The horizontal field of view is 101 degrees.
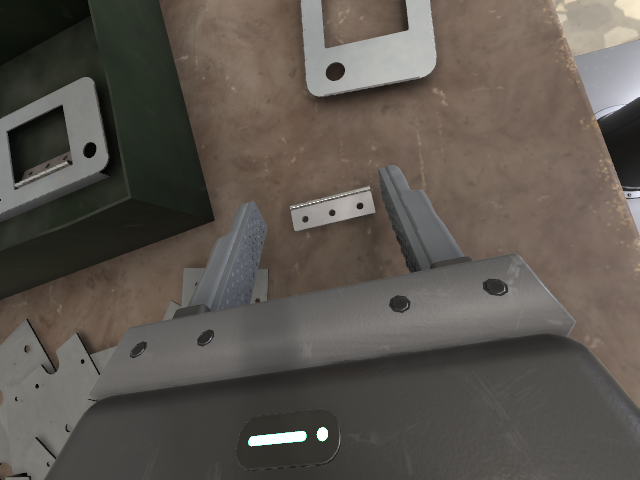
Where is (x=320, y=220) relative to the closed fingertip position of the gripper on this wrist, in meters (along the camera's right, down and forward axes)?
(0.001, 0.010, 0.028)

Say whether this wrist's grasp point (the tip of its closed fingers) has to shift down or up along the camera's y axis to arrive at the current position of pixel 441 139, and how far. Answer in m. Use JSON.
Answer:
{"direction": "up", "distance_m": 0.042}

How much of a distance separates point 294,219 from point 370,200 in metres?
0.05

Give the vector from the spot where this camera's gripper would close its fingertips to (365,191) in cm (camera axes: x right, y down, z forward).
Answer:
(3.1, -0.9, 2.4)

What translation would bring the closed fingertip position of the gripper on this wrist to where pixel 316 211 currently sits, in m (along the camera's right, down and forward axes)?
(-0.002, 0.004, 0.029)

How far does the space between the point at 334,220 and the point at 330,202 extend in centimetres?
1.3

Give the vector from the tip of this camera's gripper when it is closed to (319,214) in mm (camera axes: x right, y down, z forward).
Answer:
(0, 6, 28)

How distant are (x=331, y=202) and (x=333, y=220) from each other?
0.041 feet

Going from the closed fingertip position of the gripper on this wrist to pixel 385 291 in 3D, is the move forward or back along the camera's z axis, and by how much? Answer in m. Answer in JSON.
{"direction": "back", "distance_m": 0.087}

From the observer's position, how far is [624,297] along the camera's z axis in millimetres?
148

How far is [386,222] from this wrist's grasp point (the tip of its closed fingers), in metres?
0.05

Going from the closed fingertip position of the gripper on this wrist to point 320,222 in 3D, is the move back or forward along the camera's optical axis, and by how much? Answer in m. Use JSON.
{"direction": "forward", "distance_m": 0.027}

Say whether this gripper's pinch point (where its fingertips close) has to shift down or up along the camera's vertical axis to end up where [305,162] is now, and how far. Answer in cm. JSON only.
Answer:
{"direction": "up", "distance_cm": 3.2}

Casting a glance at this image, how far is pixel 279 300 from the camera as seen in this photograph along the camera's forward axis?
0.07 m

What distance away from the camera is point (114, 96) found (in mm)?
141

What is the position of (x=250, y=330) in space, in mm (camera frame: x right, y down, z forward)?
(-18, 23, 68)

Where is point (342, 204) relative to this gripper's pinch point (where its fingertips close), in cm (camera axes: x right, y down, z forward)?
(1.6, -0.1, 2.6)

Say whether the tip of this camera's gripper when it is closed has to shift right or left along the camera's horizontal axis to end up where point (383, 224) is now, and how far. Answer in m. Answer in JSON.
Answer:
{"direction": "right", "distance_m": 0.043}

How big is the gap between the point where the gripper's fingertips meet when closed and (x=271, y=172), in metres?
0.06

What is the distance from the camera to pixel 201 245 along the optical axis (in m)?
0.20
